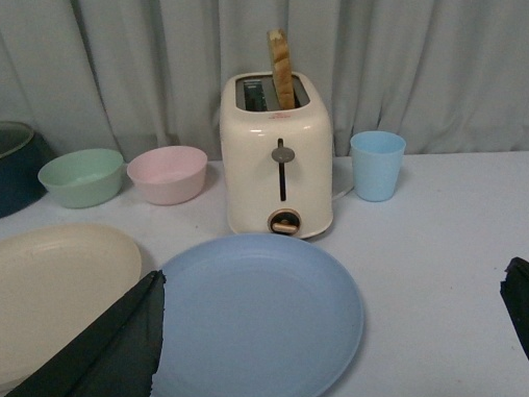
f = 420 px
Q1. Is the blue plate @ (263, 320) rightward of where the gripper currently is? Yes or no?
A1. no

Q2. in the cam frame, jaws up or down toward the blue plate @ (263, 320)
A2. Looks like down.

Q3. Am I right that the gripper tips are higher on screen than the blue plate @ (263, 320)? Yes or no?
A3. Yes.

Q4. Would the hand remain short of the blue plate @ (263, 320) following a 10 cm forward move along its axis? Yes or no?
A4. yes

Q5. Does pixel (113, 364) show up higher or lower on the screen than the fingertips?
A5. In the shot, pixel (113, 364) appears lower than the fingertips.

